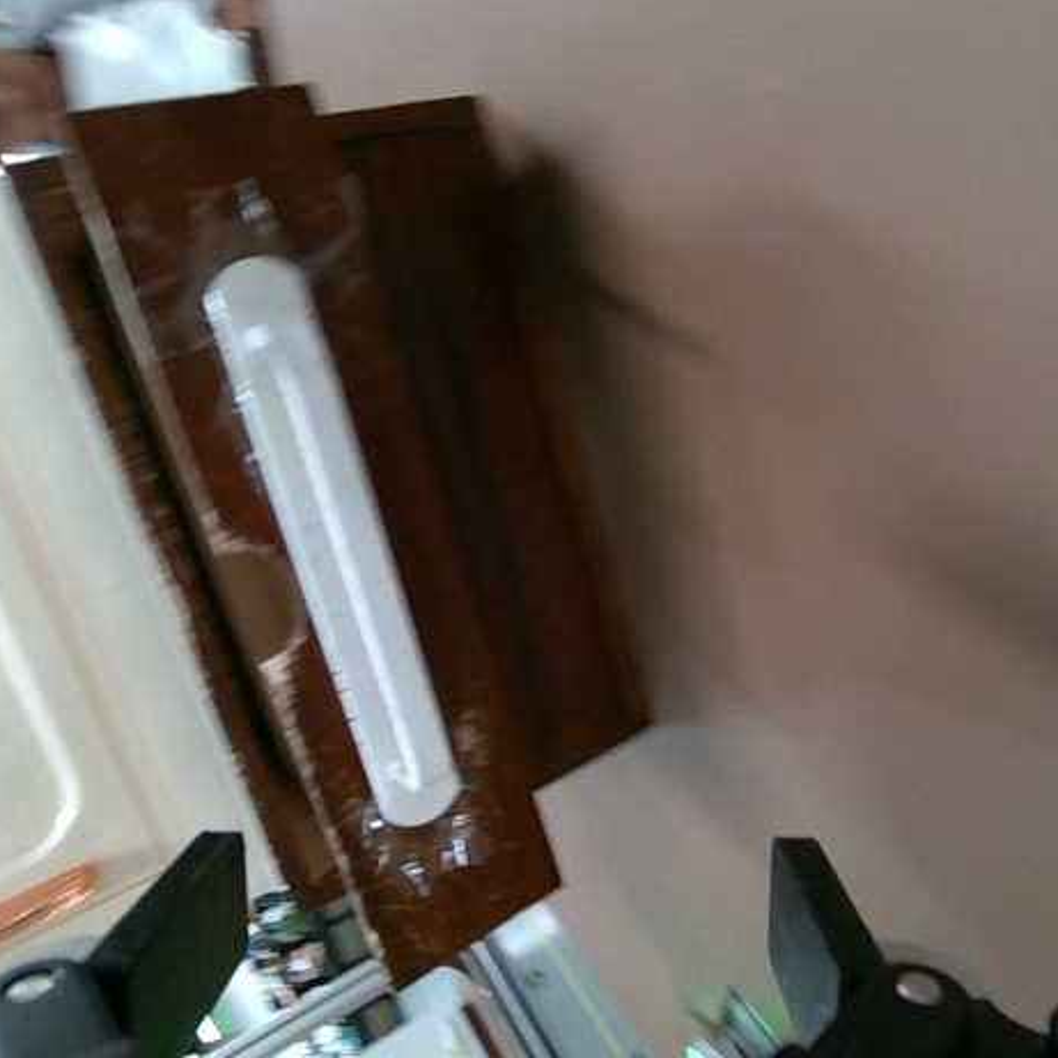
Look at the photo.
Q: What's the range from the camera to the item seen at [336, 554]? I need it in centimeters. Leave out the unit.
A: 30.8
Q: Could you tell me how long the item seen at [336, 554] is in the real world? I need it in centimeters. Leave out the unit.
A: 22.0
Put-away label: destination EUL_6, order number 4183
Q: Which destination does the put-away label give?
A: The label gives the destination as EUL_6.
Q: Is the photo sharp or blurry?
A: The photo is somewhat blurry and lacks fine detail.
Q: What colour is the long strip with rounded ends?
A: The strip is white.
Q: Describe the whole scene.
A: A dark brown, worn-looking panel with a long whitish strip on its face stands out against a plain pinkish-beige surface. A cream-coloured object with a raised outline is on the left, and assorted clutter shows along the bottom. Two black gripper fingers reach in from the bottom corners.
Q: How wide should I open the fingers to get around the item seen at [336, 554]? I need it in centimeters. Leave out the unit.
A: 3.4
